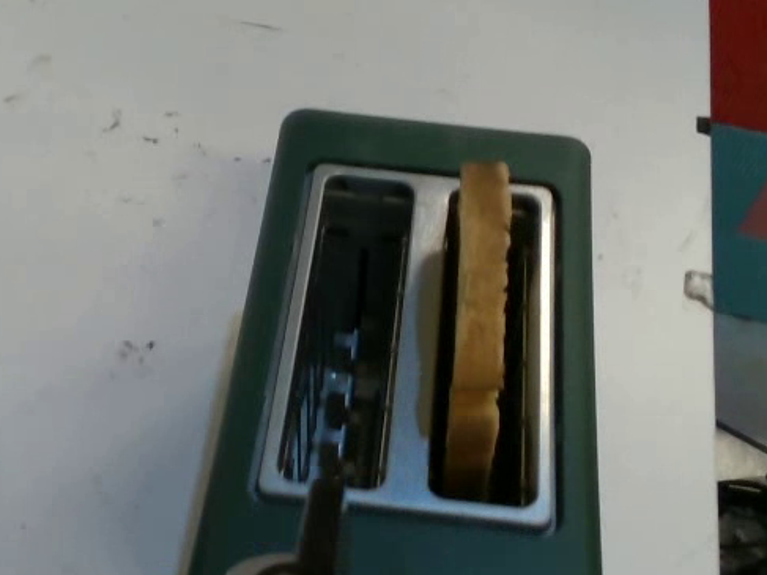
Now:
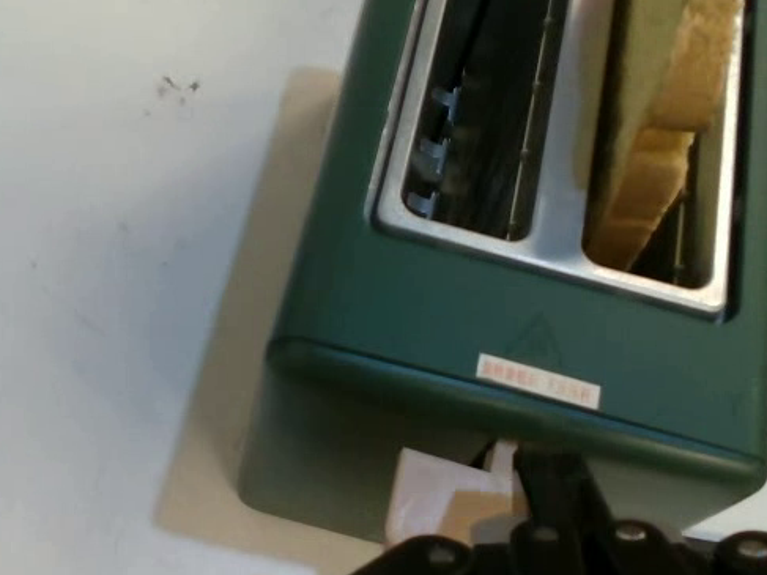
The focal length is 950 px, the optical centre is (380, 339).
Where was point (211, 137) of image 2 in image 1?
[168, 387]
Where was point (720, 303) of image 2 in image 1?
[548, 515]
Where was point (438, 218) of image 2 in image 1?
[350, 445]
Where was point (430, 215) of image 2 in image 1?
[342, 444]
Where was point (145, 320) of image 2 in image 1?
[121, 561]
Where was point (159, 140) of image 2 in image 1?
[124, 398]
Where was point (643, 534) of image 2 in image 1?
out of view
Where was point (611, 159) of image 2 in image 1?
[448, 407]
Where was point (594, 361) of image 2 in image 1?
out of view
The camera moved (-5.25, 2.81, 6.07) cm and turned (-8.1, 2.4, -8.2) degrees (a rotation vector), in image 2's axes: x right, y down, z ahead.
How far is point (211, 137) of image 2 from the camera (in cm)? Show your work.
Same point in image 1: (168, 387)
Lens distortion: small
Without the rotation = (168, 387) rotated by (8.1, -2.4, 8.2) degrees = (130, 218)
Disparity in x = 130 - 211 = -81 px
Pixels from centre = 130 - 380 = -250 px
Depth = (focal length * move right - pixels from centre * move ahead) / disparity = (950 * (-5.25) - (-250) * 6.07) / (-81) = (-4987.5 - (-1517.5)) / (-81) = -3470 / (-81) = 42.8 cm
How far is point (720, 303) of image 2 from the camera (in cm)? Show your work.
Same point in image 1: (548, 515)
Lens distortion: small
Without the rotation = (548, 515) rotated by (8.1, -2.4, 8.2) degrees = (488, 397)
Disparity in x = 488 - 720 = -232 px
Pixels from centre = 488 - 380 = 108 px
Depth = (focal length * move right - pixels from centre * move ahead) / disparity = (950 * (-5.25) - 108 * 6.07) / (-232) = (-4987.5 - 655.56) / (-232) = -5643.06 / (-232) = 24.3 cm
